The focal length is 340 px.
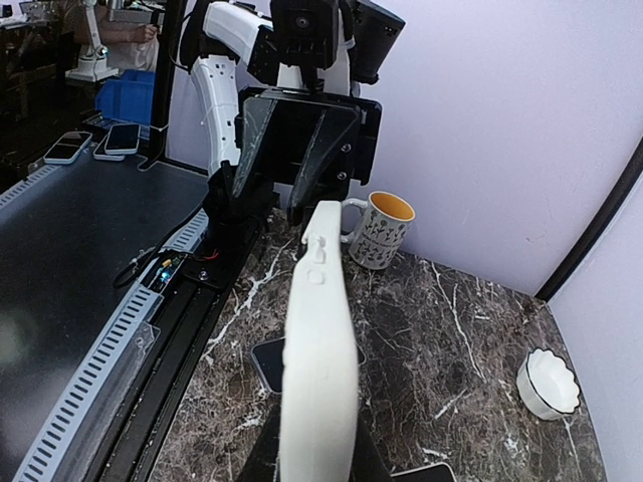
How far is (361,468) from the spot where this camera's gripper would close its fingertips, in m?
0.03

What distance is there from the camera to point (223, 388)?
14.44 inches

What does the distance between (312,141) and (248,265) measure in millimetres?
374

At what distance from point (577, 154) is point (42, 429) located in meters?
0.98

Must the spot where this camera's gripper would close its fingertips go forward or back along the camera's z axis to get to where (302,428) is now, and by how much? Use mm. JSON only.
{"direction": "back", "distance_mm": 39}

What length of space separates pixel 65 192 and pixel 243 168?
0.55 meters

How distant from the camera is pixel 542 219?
66.0cm

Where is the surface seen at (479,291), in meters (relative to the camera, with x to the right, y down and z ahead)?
(0.355, 0.105, 0.666)

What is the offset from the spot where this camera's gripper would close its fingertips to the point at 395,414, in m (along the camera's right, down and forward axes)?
(0.107, 0.170, 0.304)

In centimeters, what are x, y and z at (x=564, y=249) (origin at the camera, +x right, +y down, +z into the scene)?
(62.1, 1.9, 69.2)

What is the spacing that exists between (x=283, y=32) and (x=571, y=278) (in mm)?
868

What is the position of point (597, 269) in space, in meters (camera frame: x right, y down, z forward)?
(0.664, 0.064, 0.609)

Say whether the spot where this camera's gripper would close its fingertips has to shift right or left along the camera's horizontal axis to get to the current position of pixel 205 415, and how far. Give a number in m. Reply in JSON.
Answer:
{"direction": "left", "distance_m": 0.117}

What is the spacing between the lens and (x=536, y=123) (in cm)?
54.9

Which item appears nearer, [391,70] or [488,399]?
[488,399]

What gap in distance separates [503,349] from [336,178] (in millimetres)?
523

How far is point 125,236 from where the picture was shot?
1.635 ft

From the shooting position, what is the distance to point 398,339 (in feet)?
1.65

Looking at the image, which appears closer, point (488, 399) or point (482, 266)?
point (488, 399)

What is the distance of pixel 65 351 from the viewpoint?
12.69 inches

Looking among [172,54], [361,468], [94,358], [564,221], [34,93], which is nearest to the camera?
[361,468]

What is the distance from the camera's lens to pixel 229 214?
1.539ft

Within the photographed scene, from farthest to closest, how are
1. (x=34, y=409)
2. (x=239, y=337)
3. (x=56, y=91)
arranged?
(x=56, y=91) > (x=239, y=337) > (x=34, y=409)

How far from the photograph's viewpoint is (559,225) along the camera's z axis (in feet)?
2.17

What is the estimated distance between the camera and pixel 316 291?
0.07 metres

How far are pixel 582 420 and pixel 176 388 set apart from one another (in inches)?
26.97
